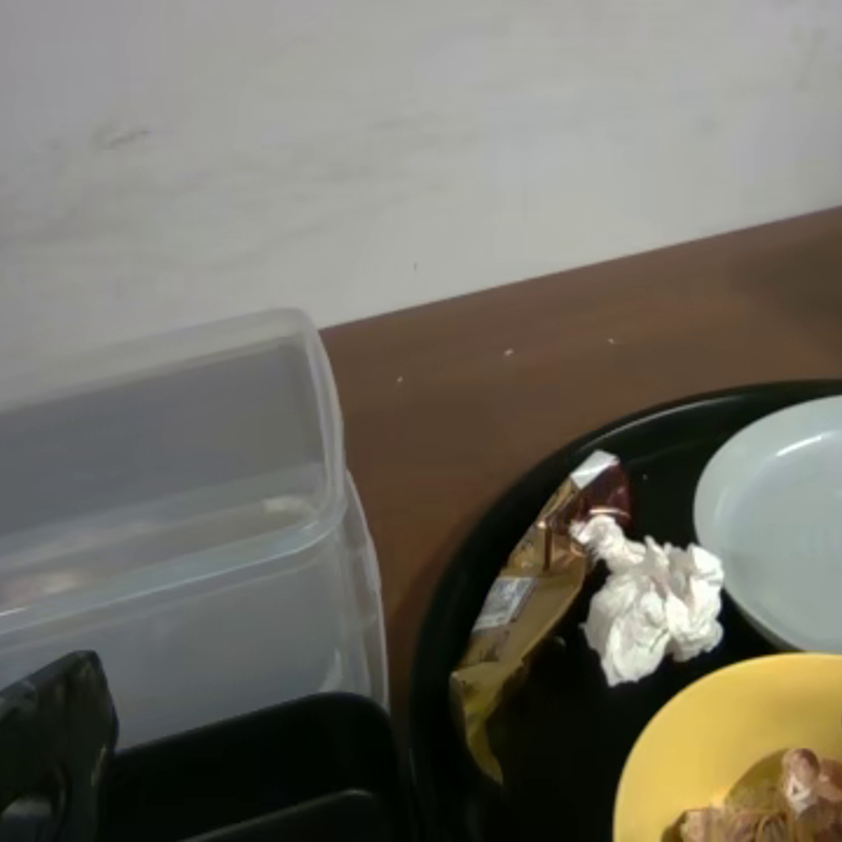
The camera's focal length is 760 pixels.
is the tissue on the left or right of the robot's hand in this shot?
right
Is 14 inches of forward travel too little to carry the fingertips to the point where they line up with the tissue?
No.
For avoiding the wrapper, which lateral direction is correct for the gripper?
left
